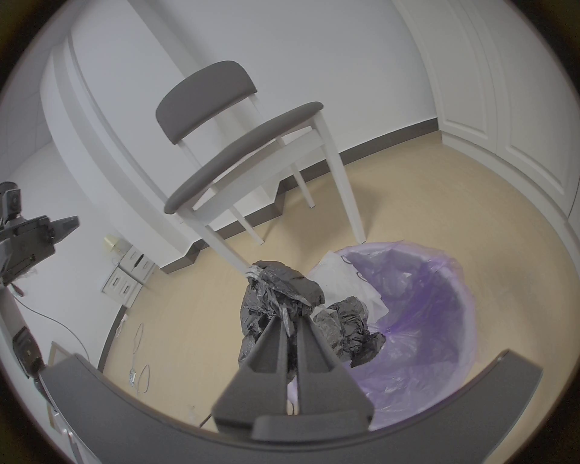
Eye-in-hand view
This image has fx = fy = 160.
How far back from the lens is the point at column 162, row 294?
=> 1051 millimetres.
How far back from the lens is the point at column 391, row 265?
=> 194 millimetres.
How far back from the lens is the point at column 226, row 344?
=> 471 millimetres.
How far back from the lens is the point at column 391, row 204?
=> 547 millimetres.
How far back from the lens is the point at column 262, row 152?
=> 277 millimetres.
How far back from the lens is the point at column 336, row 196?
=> 770 millimetres.
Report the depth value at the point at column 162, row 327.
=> 730 millimetres.
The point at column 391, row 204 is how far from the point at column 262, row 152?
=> 529 millimetres.
